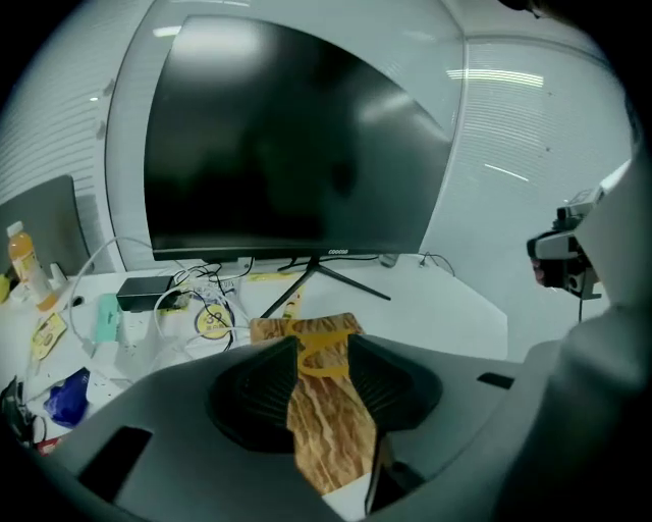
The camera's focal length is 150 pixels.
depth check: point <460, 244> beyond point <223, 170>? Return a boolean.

true

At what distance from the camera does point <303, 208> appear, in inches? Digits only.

8.6

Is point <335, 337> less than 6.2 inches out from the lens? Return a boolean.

false

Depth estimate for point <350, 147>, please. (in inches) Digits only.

7.9

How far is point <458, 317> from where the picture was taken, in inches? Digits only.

14.2

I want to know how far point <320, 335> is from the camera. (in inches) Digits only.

9.3

